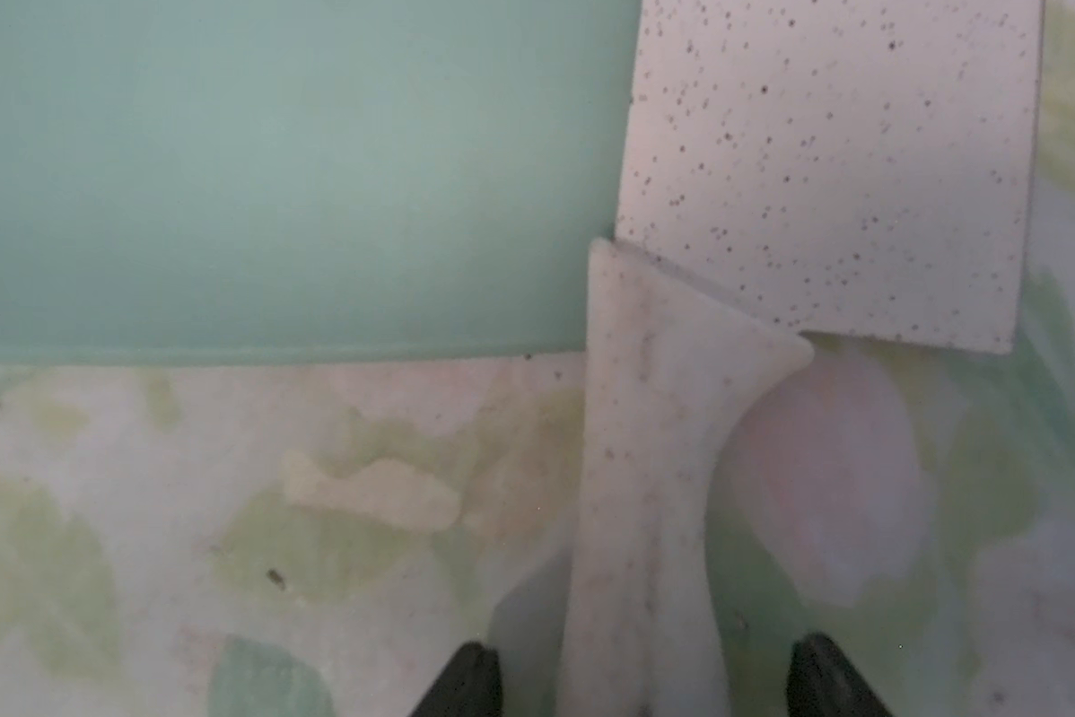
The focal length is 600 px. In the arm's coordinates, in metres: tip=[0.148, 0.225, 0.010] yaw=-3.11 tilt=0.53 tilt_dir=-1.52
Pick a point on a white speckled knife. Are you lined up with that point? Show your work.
White speckled knife: pixel (828, 154)
Going straight down, the gripper lands at: (623, 653)
Error right in the picture ≈ 0.034 m
Error up in the picture ≈ 0.076 m
Picture right, in the arm's axes = (cos(yaw), sin(yaw)) = (cos(-3.11), sin(-3.11)) = (-1.000, -0.032)
Picture up, in the arm's axes = (-sin(yaw), cos(yaw)) = (0.032, -1.000)
Move = error right × picture right + error up × picture up = 0.034 × (-1.000, -0.032) + 0.076 × (0.032, -1.000) = (-0.032, -0.077) m
Target = tip + move = (0.148, 0.225) + (-0.032, -0.077) = (0.116, 0.148) m
Distance to move = √((-0.032)² + (-0.077)²) = 0.083 m
Lined up (within 0.02 m)? 0.083 ≥ 0.02, so no
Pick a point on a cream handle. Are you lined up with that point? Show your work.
Cream handle: pixel (685, 356)
Going straight down, the gripper lands at: (623, 653)
Error right in the picture ≈ 0.008 m
Error up in the picture ≈ 0.044 m
Picture right, in the arm's axes = (cos(yaw), sin(yaw)) = (cos(-3.11), sin(-3.11)) = (-1.000, -0.032)
Picture up, in the arm's axes = (-sin(yaw), cos(yaw)) = (0.032, -1.000)
Move = error right × picture right + error up × picture up = 0.008 × (-1.000, -0.032) + 0.044 × (0.032, -1.000) = (-0.007, -0.044) m
Target = tip + move = (0.148, 0.225) + (-0.007, -0.044) = (0.141, 0.181) m
Distance to move = √((-0.007)² + (-0.044)²) = 0.045 m
Lined up (within 0.02 m)? 0.045 ≥ 0.02, so no
